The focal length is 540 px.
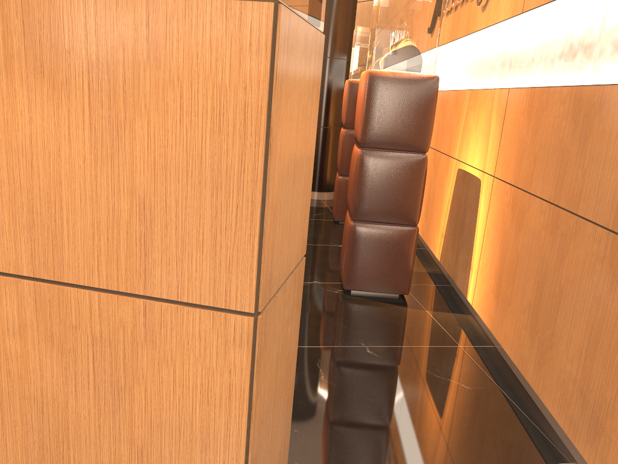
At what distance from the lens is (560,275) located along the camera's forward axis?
227 centimetres

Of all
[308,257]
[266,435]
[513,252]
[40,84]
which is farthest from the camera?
[308,257]

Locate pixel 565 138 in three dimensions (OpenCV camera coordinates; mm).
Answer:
(1121, -411, 2342)

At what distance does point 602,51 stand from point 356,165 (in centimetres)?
164

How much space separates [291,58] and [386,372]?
208 cm

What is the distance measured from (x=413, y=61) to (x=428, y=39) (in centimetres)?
16

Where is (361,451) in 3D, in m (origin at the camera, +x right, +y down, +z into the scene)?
(0.20, 0.85, 2.07)

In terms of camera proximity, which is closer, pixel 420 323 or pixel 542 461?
pixel 542 461

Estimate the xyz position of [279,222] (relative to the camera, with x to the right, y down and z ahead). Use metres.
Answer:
(-0.06, -0.02, 0.99)

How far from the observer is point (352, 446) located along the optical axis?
82.7 inches

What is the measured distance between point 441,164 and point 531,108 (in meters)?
1.80

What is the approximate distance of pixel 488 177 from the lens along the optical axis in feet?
10.8

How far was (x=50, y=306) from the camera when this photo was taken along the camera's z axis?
1.02 metres

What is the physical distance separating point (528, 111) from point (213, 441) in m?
2.42

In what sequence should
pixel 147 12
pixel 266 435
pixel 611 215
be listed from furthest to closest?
pixel 611 215 > pixel 266 435 > pixel 147 12

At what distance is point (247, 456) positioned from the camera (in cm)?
101

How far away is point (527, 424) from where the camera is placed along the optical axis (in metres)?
2.35

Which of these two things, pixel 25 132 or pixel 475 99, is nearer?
pixel 25 132

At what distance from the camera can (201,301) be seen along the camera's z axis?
952 millimetres

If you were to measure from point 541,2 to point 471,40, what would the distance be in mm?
1266

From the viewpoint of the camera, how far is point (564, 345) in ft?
7.19

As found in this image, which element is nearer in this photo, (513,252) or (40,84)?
(40,84)

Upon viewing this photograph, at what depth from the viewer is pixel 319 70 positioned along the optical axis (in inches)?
46.5
